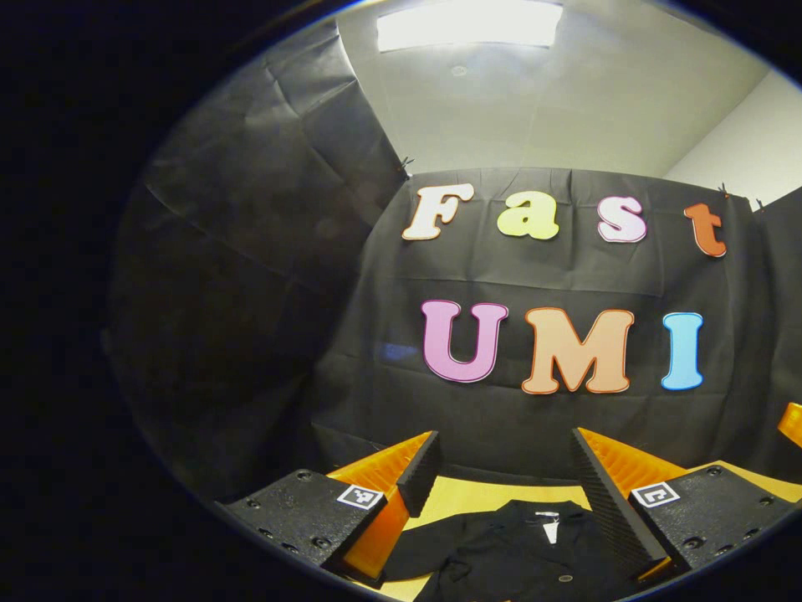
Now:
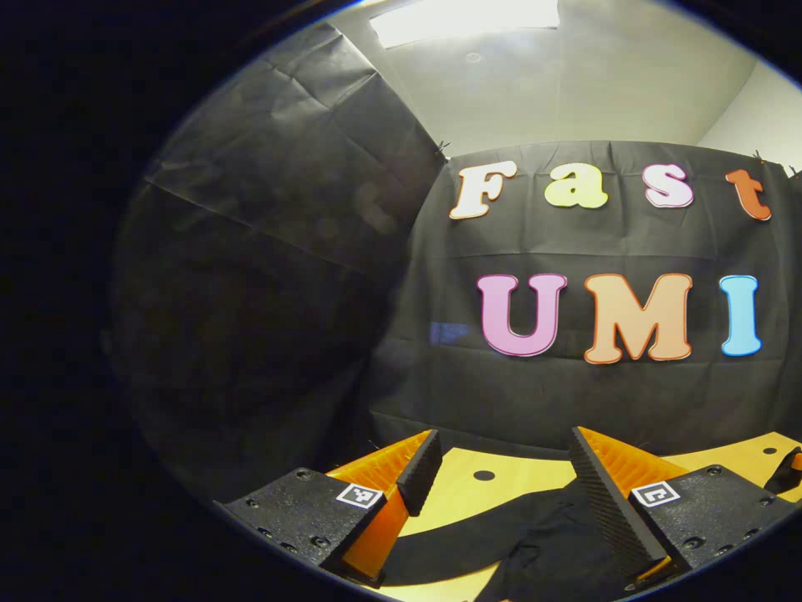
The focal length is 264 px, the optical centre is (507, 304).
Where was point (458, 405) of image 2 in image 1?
[396, 425]
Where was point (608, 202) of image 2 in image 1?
[558, 234]
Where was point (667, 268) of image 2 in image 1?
[610, 304]
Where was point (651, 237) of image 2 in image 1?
[598, 272]
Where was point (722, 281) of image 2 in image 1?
[666, 318]
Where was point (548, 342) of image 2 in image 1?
[486, 370]
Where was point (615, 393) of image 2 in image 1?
[551, 422]
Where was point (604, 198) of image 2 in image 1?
[555, 229]
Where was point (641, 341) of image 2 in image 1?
[578, 374]
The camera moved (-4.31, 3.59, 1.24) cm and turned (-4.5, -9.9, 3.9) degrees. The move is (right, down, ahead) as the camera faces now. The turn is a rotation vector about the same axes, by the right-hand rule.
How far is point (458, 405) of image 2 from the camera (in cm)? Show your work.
Same point in image 1: (396, 425)
Lens distortion: too large to triangulate
Estimated depth ≈ 85.4 cm
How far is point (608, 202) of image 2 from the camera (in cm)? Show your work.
Same point in image 1: (558, 234)
Lens distortion: too large to triangulate
Estimated depth ≈ 82.4 cm
